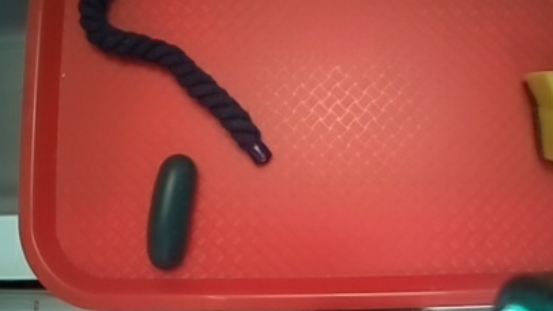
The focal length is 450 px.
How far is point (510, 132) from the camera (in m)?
0.32
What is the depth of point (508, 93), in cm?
32.3
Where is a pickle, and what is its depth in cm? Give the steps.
Position in the image: (172, 209)
Edges: (163, 269), (179, 156)
Span in the image = sqrt((179 - 163)**2 + (269 - 156)**2) = 114 px
Actual span ~ 7.6 cm
Distance = focal length * actual span / span in the image = 450 * 7.6 / 114 = 30.0 cm
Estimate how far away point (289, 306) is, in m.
0.29
